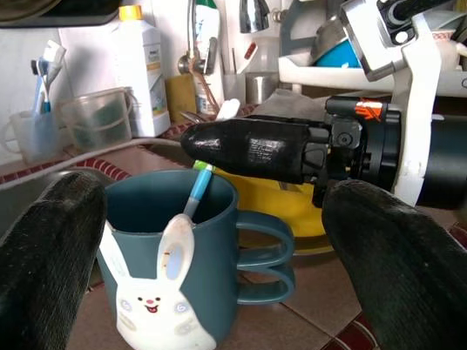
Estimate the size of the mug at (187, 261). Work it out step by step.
Physical size ≈ 10.3 cm
Endpoints: (105, 283), (291, 234)
Apparent size = √((291 − 105)² + (283 − 234)²) = 192 px
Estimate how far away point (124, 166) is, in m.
0.515
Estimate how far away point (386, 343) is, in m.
0.074
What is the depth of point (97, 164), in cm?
54.2
